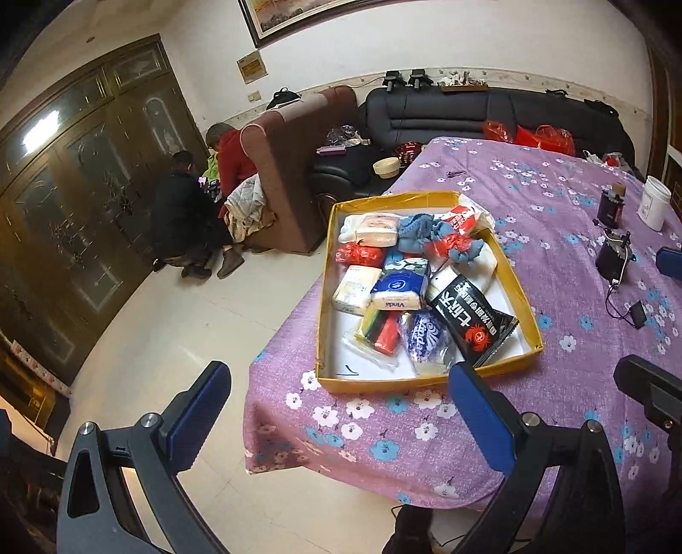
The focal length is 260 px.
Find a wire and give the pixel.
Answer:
[624, 266]

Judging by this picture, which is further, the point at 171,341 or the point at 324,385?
the point at 171,341

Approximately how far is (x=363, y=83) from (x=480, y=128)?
0.94 metres

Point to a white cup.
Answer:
(655, 209)

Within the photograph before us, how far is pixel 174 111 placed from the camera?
2.08 metres

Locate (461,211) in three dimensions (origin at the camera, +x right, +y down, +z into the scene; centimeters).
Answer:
(16.5, -10.3, 32.0)

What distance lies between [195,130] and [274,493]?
3.52m

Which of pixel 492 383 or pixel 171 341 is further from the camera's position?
pixel 171 341

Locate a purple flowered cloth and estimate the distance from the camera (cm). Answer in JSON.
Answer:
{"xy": [554, 205], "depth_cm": 37.9}

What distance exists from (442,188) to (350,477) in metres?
0.56

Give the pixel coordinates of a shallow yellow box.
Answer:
[426,374]

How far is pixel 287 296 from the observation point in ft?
5.00

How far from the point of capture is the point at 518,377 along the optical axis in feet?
0.72

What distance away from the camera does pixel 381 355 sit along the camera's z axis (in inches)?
10.77

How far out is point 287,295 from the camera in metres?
1.53

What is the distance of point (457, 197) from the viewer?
1.305 feet

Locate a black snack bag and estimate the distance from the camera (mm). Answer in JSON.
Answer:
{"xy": [471, 321], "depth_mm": 245}

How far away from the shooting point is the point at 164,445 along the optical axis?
55 mm

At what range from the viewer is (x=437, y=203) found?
16.70 inches

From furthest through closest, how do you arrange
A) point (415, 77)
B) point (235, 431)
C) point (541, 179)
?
point (415, 77), point (235, 431), point (541, 179)

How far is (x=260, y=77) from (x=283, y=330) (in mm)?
2498

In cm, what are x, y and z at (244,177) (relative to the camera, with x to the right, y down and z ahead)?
(-65.6, -74.8, 159.7)
